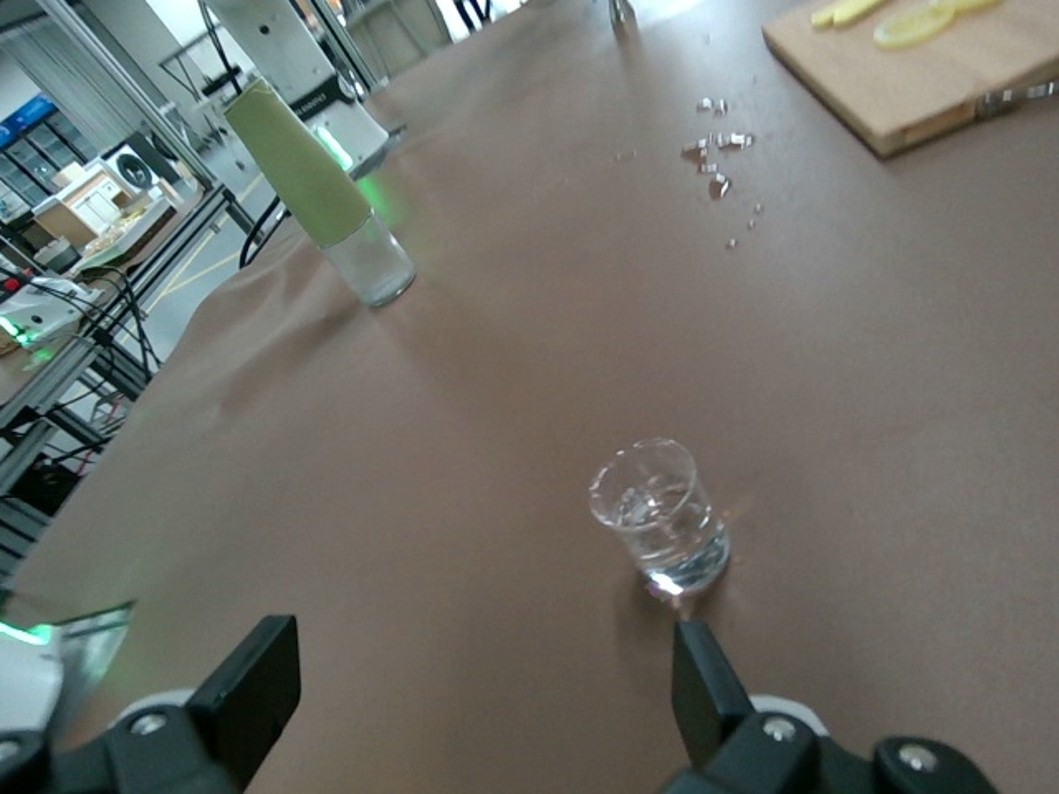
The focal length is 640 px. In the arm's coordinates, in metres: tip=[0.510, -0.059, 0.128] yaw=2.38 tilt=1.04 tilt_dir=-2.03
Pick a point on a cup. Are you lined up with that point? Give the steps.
Cup: at (667, 521)
Spot straight below the gripper: (670, 787)
Offset right in the image ≈ 0.031 m
Offset up in the image ≈ 0.086 m
Image right, in the arm's axes = (cos(yaw), sin(yaw)) = (cos(2.38), sin(2.38)) = (-0.724, 0.690)
Image up, in the arm's axes = (-sin(yaw), cos(yaw)) = (-0.690, -0.724)
Move = offset right × image right + offset up × image up = 0.031 × (-0.724, 0.690) + 0.086 × (-0.690, -0.724) = (-0.082, -0.041) m
Goal = tip + move = (0.510, -0.059) + (-0.082, -0.041) = (0.428, -0.100) m
Distance to move = √((-0.082)² + (-0.041)²) = 0.092 m
Lined up (within 0.02 m)? 0.092 ≥ 0.02, so no
